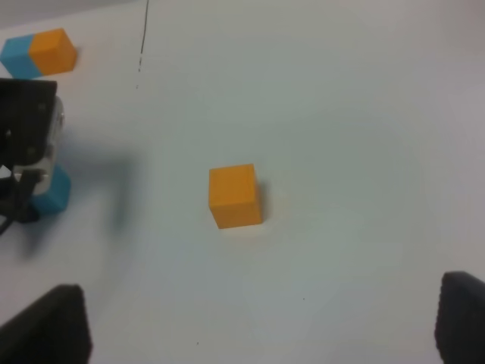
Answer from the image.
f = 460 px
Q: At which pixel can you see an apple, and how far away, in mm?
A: I can't find the apple in this picture.
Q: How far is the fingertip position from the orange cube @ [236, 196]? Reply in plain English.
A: Distance from the fingertips to the orange cube @ [236, 196]: 213 millimeters.
